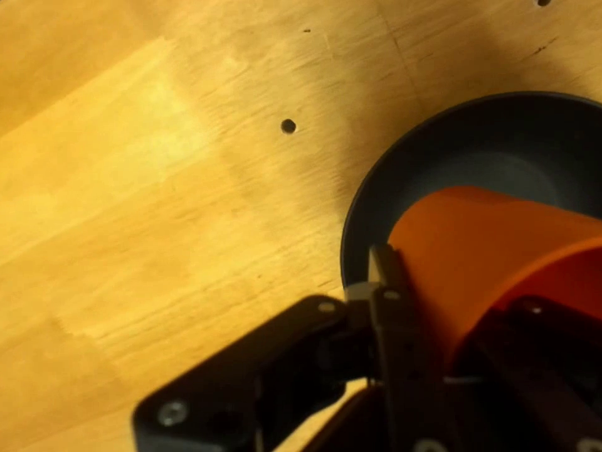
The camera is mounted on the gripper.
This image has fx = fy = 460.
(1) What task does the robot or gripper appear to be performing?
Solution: Handling a cup over a dish
(2) Farther one, pixel <116, 320> or the cup seen at <463, 245>?
Solution: Pixel <116, 320>.
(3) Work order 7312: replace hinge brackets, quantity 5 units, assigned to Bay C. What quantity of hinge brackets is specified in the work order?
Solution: 5 units
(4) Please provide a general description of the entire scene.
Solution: A black mechanical gripper holds an orange cup over a dark, round dish. The dish rests on a light wooden surface with visible grain and a few small dark holes.
(5) So how far is pixel <152, 95> from pixel <389, 368>?
Solution: 26.7 centimeters.
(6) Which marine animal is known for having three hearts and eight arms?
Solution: The octopus
